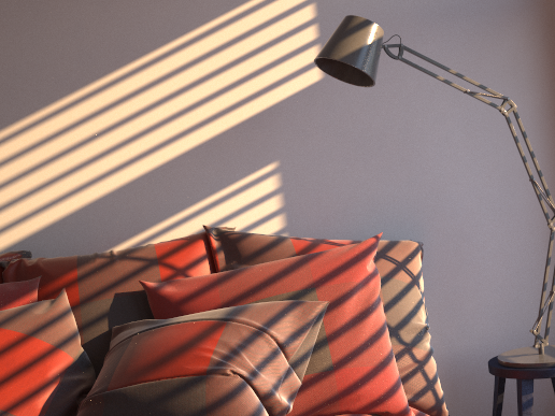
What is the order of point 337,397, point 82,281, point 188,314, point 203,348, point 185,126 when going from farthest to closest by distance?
point 185,126
point 82,281
point 188,314
point 337,397
point 203,348

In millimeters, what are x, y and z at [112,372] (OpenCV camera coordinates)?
(-424, 424, 2439)

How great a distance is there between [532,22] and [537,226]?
73 cm

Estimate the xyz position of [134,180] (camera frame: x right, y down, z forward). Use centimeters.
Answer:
(-49, -10, 332)

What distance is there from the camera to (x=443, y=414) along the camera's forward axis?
9.55 ft

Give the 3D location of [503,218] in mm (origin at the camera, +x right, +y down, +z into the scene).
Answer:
(819, 39, 3430)

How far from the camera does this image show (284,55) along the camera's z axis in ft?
11.0

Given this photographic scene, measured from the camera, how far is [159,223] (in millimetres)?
3329

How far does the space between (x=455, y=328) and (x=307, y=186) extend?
75cm

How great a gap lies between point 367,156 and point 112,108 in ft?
2.96

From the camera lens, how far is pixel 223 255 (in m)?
3.10

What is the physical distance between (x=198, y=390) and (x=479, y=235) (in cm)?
152

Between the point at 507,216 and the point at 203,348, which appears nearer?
the point at 203,348

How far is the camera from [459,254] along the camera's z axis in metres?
3.42

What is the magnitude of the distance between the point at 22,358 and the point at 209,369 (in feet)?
1.95

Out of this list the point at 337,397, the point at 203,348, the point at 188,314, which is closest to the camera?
the point at 203,348

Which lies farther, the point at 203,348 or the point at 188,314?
the point at 188,314

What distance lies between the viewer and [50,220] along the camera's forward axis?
3.30m

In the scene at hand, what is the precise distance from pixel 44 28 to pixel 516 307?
1.93m

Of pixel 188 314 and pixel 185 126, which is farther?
pixel 185 126

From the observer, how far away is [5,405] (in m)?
2.44

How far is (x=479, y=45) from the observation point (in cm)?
341

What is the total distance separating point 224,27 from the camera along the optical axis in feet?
11.0
